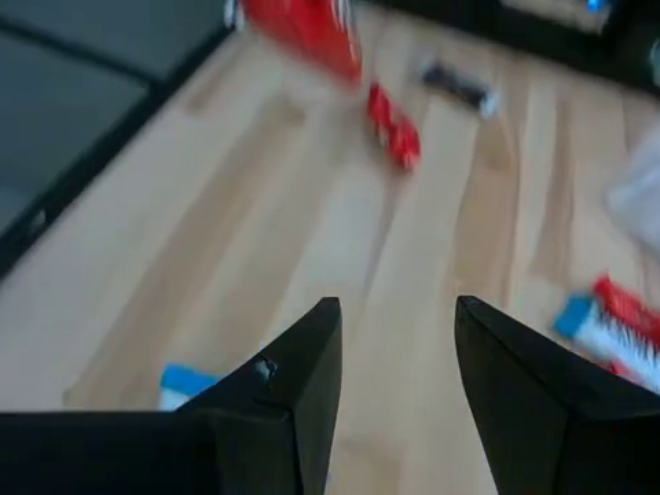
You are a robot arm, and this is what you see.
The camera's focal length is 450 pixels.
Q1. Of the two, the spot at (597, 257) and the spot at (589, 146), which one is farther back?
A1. The spot at (589, 146)

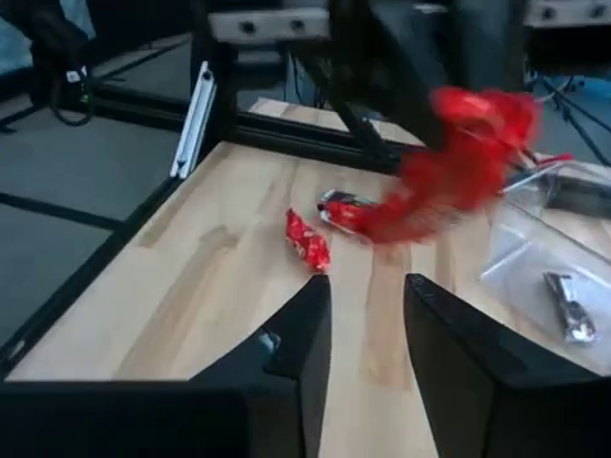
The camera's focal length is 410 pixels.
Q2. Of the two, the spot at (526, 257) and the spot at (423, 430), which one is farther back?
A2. The spot at (526, 257)

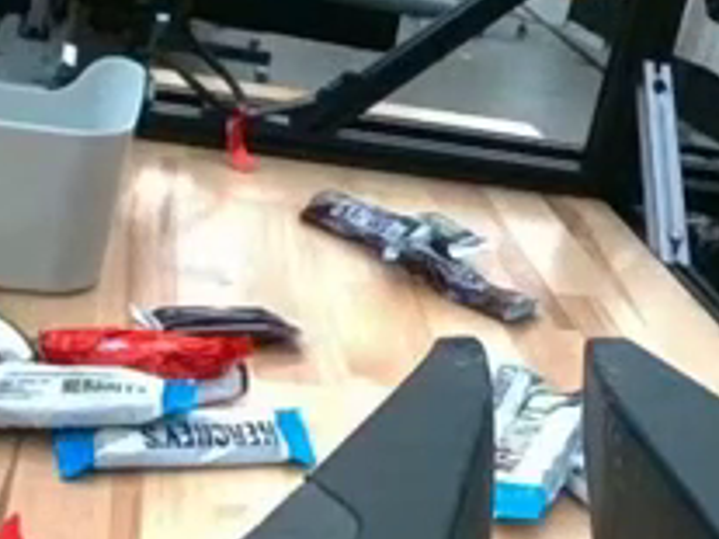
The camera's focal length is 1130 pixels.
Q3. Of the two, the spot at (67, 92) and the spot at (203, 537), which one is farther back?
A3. The spot at (67, 92)

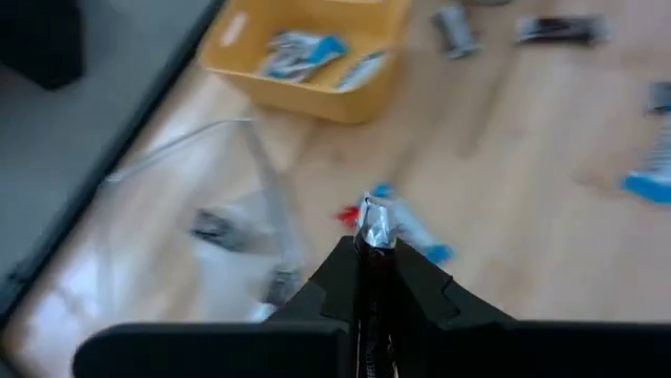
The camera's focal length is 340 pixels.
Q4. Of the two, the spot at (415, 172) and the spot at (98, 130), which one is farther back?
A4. The spot at (98, 130)

